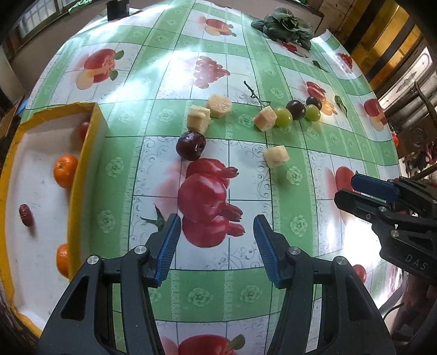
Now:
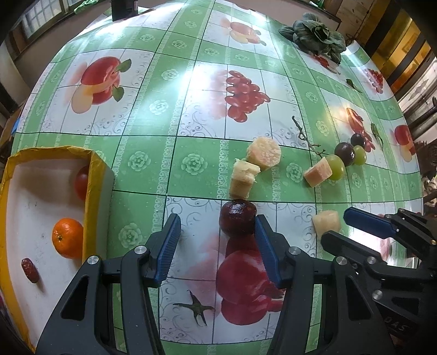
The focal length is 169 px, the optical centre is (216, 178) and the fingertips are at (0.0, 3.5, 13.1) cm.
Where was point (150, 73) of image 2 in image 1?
[138, 60]
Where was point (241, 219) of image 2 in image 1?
[192, 143]
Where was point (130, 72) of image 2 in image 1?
[123, 59]
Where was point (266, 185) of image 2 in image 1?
[220, 127]
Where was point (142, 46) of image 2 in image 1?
[132, 40]
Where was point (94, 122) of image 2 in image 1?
[94, 95]
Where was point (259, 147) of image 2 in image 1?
[213, 100]
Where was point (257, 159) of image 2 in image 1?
[211, 107]
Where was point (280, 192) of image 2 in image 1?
[232, 133]
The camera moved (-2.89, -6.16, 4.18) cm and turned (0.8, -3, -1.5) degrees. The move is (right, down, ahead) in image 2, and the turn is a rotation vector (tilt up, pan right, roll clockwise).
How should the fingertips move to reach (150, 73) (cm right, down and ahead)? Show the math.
Same point in image 1: (138, 60)
Lens distortion: too large to triangulate
Estimated depth: about 17.4 cm
Right of the camera: about -8.5 cm
Down from the camera: about -13.4 cm
From the fingertips = (right, down, depth) - fingertips = (-8.5, -13.4, 17.4) - (0.0, 3.5, 13.1) = (-8.5, -16.9, 4.3) cm
Would the fingertips close on that exact spot? no
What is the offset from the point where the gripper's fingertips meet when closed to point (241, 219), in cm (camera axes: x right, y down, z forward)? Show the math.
Same point in image 1: (192, 143)
Lens distortion: small
Without the rotation = (192, 143) rotated by (-0.8, 3, 1.5) degrees = (202, 145)
Shift in y = 145 - 219 = -74 px
Pixels from centre = 145 - 178 = -33 px
Depth = (focal length * move down - pixels from centre * move ahead) / shift = (169 * (-6.16) - (-33) * 4.18) / (-74) = (-1041.04 - (-137.94)) / (-74) = -903.1 / (-74) = 12.2 cm
Right of the camera = (x - centre x) * depth / focal length = (241 - 216) * 12.2 / 169 = 1.8 cm
Down from the camera = (y - centre y) * depth / focal length = (219 - 178) * 12.2 / 169 = 3.0 cm
From the fingertips = (right, down, depth) - fingertips = (1.8, 3.0, 12.2) - (0.0, 3.5, 13.1) = (1.8, -0.5, -0.9) cm
Would the fingertips close on that exact spot? yes
